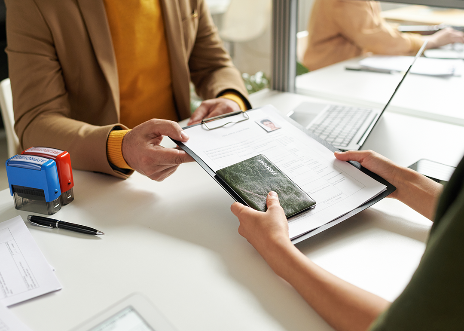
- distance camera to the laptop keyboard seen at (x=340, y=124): 1.174 m
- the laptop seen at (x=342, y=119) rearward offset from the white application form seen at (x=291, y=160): 0.297 m
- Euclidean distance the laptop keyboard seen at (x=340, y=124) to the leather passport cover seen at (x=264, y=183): 0.394 m
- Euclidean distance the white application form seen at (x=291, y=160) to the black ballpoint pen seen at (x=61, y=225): 0.383 m
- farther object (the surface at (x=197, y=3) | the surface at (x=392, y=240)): The surface at (x=197, y=3)
